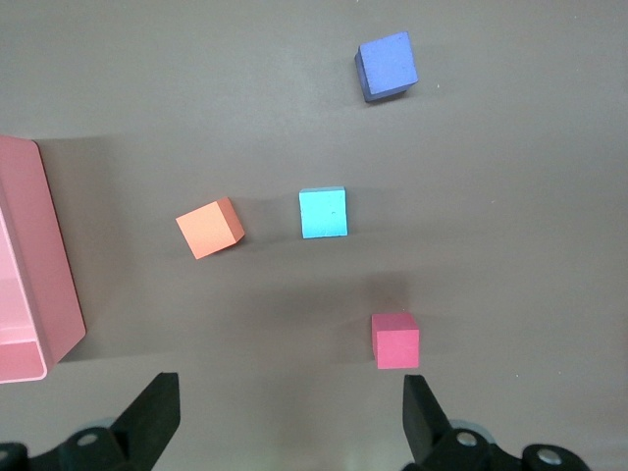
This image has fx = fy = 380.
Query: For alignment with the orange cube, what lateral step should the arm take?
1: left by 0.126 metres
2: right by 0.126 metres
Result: 1
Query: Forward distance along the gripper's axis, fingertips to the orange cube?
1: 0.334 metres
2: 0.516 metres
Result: 1
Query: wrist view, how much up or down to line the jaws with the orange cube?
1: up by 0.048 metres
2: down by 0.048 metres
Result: 1
